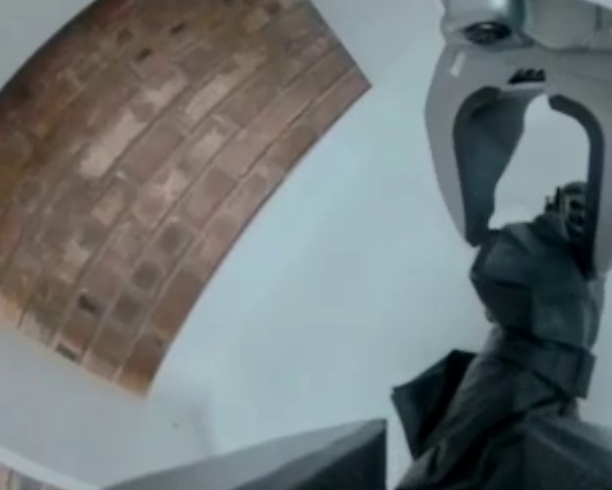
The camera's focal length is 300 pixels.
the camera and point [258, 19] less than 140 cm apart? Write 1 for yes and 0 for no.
1
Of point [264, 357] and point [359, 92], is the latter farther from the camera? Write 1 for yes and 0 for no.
1
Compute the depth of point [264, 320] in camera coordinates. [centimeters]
Its depth is about 44.8 cm.
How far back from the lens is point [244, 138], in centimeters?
60.5 cm, roughly.
